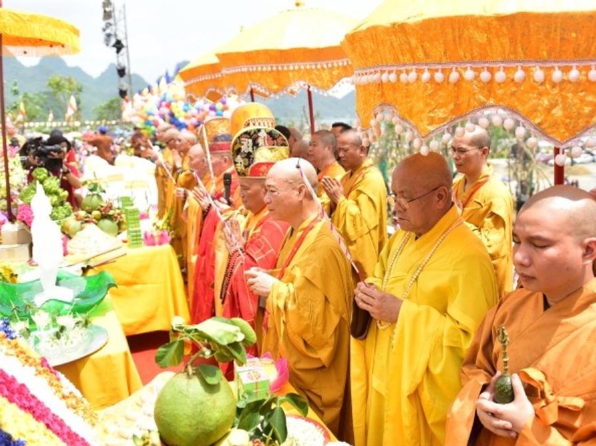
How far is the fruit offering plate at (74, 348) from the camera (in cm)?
298.8
